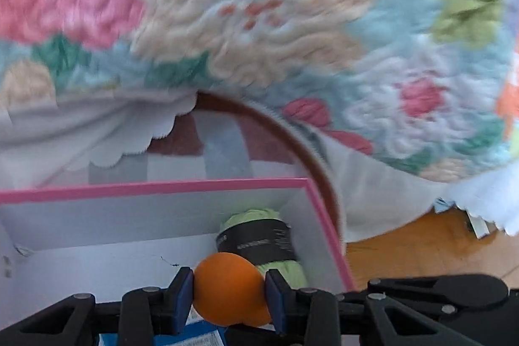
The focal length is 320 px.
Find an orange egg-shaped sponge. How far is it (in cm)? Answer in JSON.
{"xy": [227, 282], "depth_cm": 14.1}
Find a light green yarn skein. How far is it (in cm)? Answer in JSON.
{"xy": [290, 267], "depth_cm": 28.2}
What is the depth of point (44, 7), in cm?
17.0
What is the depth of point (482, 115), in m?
0.209
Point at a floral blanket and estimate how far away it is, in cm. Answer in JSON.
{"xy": [419, 54], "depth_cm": 18.7}
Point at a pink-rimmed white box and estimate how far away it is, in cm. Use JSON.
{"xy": [47, 246], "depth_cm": 26.9}
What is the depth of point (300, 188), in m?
0.303
